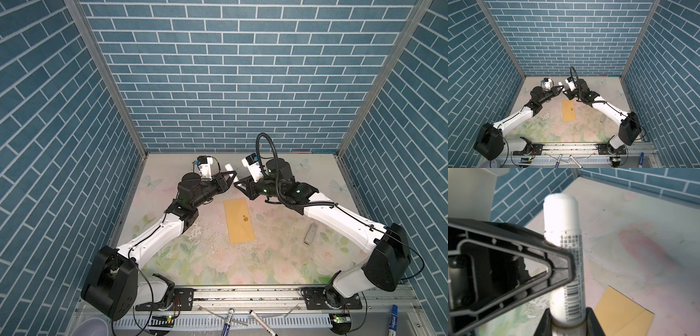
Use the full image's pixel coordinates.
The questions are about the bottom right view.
(1) How do I reposition the tool tip sideways and up or down so it's aimed at the white glue stick at pixel (562, 221)? [meters] Count right and down as positive.
Solution: (-0.002, -0.063)
(2) Tell me the along-axis distance from the gripper's tips to the white glue stick at pixel (562, 221). [meters]
Solution: 0.012
